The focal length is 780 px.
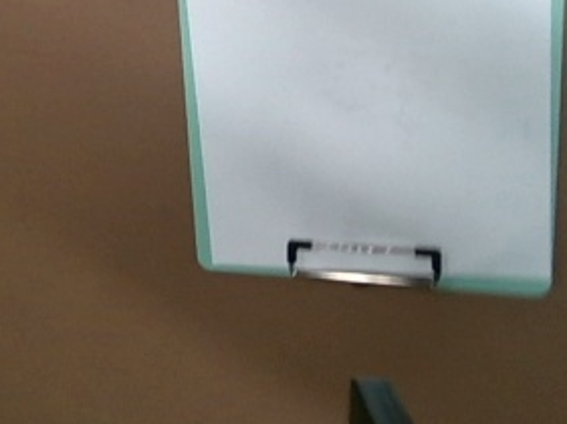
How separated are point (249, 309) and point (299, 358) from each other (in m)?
0.047

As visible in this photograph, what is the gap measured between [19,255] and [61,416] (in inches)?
5.48

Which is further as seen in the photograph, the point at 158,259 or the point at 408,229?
the point at 158,259

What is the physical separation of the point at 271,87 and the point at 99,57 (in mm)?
119

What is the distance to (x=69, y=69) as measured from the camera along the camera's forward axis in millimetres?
513

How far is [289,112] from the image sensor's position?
49.0 centimetres

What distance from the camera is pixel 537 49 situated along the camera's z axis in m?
0.447

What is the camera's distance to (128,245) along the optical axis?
554 millimetres

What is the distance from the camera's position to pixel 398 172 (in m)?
0.490

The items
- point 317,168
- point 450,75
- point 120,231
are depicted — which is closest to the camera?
point 450,75

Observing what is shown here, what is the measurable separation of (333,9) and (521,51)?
0.107 metres

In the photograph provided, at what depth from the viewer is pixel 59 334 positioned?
0.596m

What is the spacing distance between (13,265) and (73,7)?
0.208 metres

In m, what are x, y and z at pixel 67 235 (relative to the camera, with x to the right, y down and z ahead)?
(-0.158, 0.017, 0.562)

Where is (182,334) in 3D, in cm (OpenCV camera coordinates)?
(-7.3, 8.7, 57.1)

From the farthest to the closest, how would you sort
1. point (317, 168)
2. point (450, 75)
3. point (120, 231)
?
point (120, 231) → point (317, 168) → point (450, 75)

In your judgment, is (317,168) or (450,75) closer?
(450,75)

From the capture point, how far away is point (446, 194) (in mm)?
489

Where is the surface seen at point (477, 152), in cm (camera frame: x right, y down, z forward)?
(11.2, -3.6, 47.5)

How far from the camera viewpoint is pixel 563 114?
0.459m

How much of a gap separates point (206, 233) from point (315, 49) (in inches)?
5.80

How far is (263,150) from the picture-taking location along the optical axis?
50.3cm
